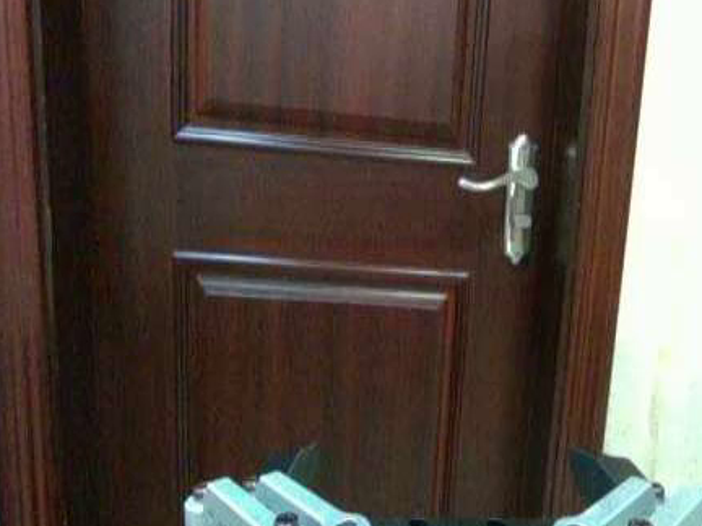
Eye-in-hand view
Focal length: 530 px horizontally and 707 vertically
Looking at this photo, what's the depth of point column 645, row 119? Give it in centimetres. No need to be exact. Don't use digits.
seventy-eight centimetres
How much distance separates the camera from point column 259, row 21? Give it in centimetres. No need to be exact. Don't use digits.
eighty-seven centimetres
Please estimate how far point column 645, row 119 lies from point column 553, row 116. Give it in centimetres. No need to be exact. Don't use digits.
fourteen centimetres
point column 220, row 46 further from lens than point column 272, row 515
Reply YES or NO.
YES
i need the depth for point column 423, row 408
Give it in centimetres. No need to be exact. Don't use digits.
ninety-four centimetres
